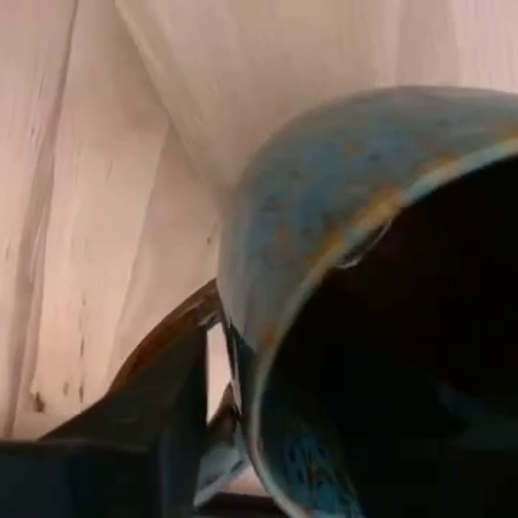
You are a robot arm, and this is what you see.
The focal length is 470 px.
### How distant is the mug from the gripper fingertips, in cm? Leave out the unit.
8

